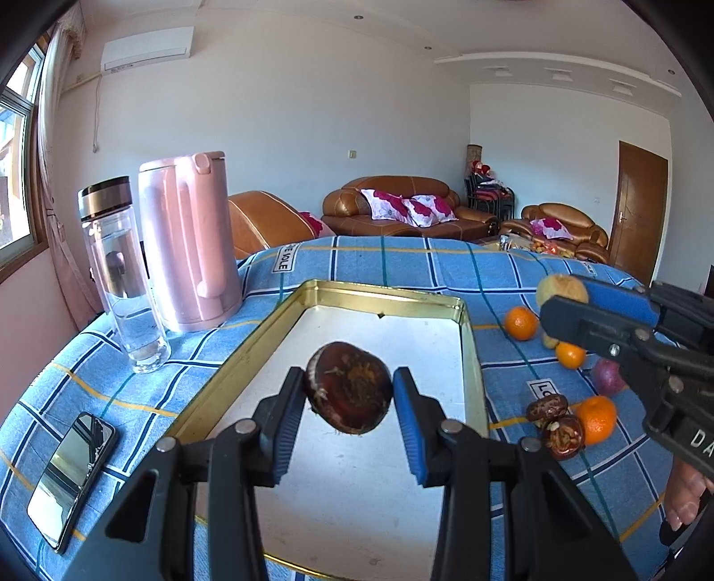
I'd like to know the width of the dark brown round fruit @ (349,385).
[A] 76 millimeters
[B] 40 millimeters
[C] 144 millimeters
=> [B]
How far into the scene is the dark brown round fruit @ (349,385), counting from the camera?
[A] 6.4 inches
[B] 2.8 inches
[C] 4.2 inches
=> [C]
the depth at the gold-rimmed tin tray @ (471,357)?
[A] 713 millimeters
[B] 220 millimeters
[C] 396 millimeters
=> [B]
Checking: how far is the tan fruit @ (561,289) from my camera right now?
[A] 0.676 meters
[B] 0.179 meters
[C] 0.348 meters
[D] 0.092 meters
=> [D]
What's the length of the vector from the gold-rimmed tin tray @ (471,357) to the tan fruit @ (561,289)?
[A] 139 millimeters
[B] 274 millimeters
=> [A]
